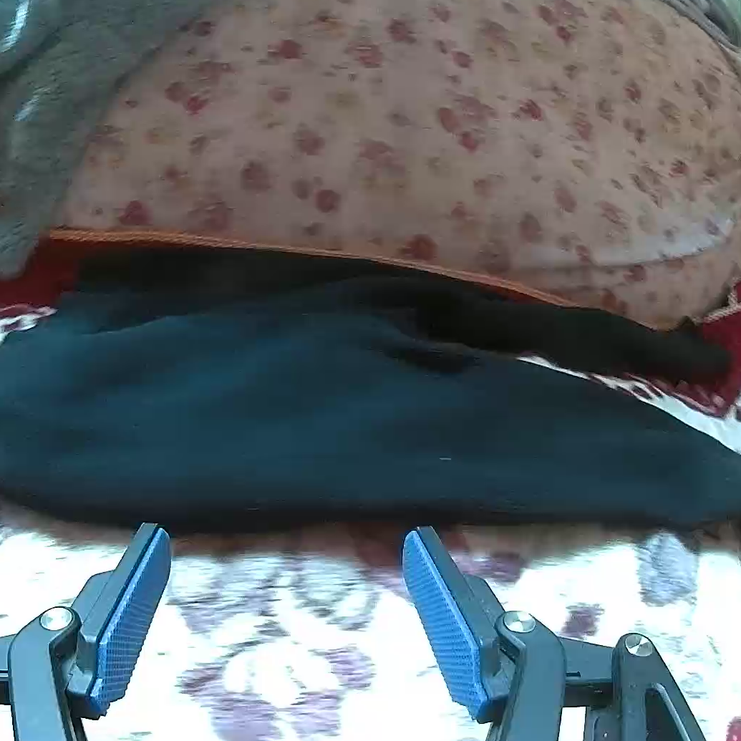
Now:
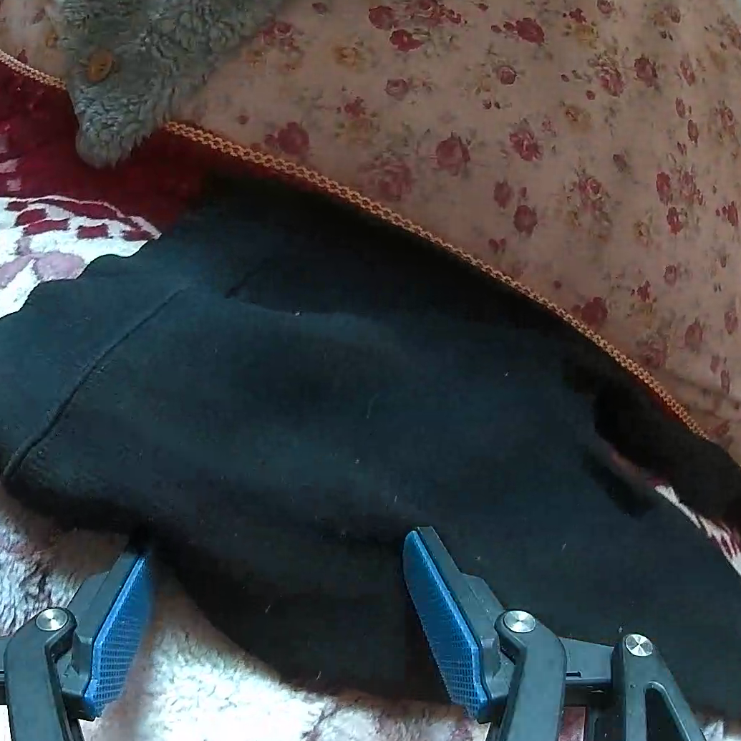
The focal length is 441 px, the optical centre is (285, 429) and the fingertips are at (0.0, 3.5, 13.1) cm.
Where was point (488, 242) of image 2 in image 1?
[303, 230]
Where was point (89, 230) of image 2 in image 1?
[10, 326]
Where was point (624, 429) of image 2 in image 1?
[465, 326]
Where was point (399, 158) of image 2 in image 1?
[215, 197]
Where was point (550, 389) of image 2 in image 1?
[360, 317]
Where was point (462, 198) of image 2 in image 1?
[271, 206]
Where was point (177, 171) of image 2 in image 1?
[63, 265]
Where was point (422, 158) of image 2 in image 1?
[231, 189]
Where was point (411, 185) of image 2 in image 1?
[230, 213]
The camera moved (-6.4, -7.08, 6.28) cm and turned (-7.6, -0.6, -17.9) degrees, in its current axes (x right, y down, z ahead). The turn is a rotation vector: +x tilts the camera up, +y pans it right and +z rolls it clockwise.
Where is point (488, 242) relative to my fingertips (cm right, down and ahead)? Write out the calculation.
In image 1: (303, 230)
Lens distortion: too large to triangulate
Depth: about 26.7 cm
Right of the camera: about 14.3 cm
Down from the camera: about -13.2 cm
From the fingertips = (right, down, depth) - fingertips = (14.3, -13.2, 26.7) - (0.0, 3.5, 13.1) = (14.3, -16.7, 13.6) cm
Between the fingers? no
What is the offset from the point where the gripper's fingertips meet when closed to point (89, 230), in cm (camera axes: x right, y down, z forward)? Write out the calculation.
In image 1: (10, 326)
Lens distortion: too large to triangulate
Depth: about 22.9 cm
Right of the camera: about -11.8 cm
Down from the camera: about -12.1 cm
From the fingertips = (right, down, depth) - fingertips = (-11.8, -12.1, 22.9) - (0.0, 3.5, 13.1) = (-11.8, -15.6, 9.8) cm
Between the fingers? no
